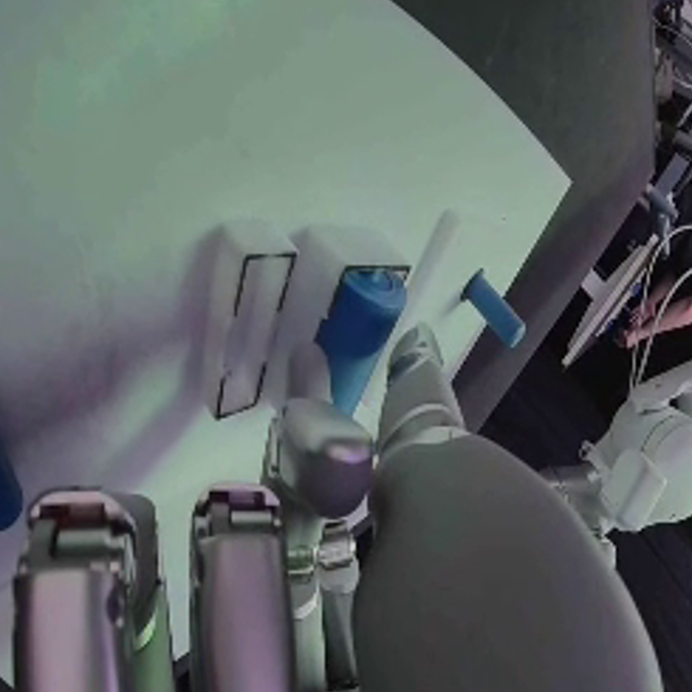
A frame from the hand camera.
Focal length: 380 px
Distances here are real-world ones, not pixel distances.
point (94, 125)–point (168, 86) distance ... 1.8 centimeters
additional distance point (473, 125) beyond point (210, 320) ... 3.7 centimeters
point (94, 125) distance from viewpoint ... 7.2 centimeters
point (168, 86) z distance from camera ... 7.9 centimeters
